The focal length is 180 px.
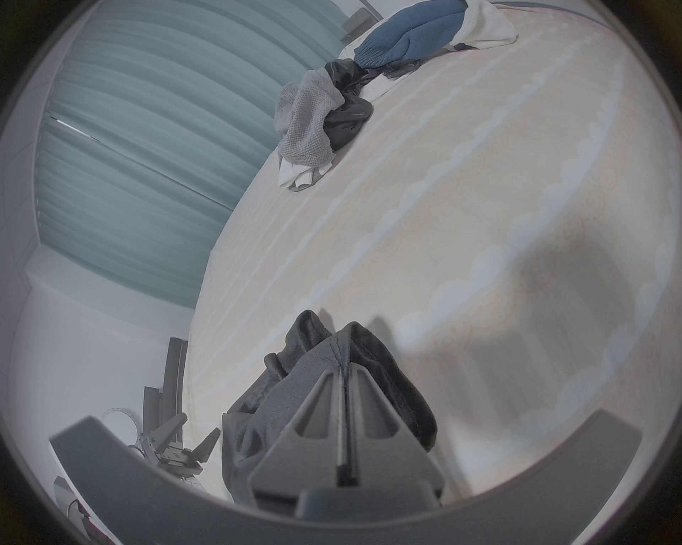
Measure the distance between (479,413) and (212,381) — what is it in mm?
478

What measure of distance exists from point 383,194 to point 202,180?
159.8 centimetres

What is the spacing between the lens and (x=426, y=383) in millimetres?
84

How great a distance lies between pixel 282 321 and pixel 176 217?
179.0cm

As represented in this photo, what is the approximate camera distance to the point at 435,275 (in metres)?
0.101

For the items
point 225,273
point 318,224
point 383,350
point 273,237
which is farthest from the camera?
point 225,273

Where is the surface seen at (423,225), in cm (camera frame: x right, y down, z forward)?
(5.6, -3.3, 11.7)

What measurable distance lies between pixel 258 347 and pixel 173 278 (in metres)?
2.274

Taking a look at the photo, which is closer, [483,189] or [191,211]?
[483,189]

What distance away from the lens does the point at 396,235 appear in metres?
0.130

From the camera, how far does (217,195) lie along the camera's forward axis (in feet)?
4.062

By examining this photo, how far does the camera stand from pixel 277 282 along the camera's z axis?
0.235m

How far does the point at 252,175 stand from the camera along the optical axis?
122.4cm

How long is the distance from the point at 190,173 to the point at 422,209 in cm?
166.8

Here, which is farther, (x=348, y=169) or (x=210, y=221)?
(x=210, y=221)

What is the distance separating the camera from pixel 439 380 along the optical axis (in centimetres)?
8.0

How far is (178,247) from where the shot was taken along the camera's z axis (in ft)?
4.640

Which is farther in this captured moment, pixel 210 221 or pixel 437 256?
pixel 210 221

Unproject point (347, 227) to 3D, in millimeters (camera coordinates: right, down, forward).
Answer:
(6, -44, 172)

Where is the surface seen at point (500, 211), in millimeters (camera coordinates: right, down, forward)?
(92, -36, 82)

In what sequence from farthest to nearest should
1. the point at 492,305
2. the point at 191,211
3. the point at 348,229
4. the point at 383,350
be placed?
the point at 191,211, the point at 348,229, the point at 383,350, the point at 492,305

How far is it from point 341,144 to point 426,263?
0.240 metres

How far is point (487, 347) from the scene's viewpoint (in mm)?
70
